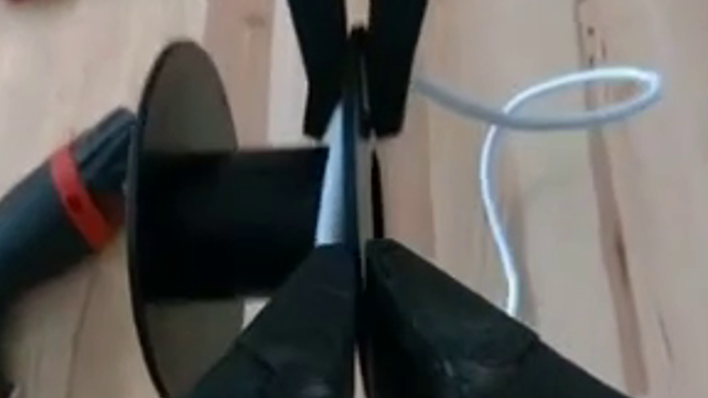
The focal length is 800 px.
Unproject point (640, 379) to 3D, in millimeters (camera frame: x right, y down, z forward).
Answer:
(122, 77, 362)

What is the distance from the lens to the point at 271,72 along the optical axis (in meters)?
0.461

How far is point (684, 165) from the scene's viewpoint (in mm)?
407

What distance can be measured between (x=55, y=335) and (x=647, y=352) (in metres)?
0.280

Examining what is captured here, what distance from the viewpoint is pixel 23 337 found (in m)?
0.397

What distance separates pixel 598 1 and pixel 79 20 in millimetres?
319

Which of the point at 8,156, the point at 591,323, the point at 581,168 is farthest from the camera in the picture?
the point at 8,156

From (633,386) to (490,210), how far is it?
0.102m

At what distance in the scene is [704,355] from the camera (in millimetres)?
365

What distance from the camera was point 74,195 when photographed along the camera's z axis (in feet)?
1.251

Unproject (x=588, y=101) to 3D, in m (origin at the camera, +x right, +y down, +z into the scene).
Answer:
(0.122, -0.052, 0.429)

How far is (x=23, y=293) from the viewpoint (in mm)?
386

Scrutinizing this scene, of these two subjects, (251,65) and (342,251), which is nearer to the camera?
(342,251)

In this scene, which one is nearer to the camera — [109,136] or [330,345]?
[330,345]

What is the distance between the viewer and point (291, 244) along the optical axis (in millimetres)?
134

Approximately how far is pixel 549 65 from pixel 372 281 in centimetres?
37.4

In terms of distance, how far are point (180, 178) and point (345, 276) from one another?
53 mm

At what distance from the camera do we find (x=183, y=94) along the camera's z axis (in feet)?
0.457

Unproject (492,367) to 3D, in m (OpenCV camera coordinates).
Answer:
(0.012, 0.014, 0.071)

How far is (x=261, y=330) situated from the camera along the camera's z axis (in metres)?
0.077

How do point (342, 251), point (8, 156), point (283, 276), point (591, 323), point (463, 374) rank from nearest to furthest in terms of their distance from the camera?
point (463, 374)
point (342, 251)
point (283, 276)
point (591, 323)
point (8, 156)

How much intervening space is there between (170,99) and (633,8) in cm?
38.2
